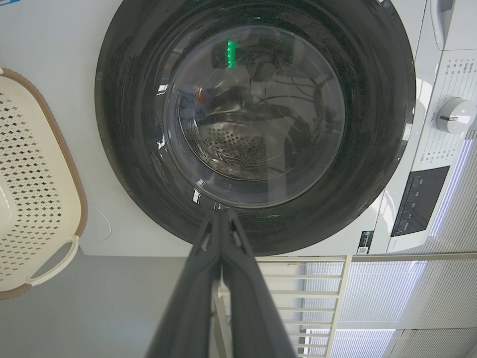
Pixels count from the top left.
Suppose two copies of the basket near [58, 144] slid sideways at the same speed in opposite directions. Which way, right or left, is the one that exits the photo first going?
left
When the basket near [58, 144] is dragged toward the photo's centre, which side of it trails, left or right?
left
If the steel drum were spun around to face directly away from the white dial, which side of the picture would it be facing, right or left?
left
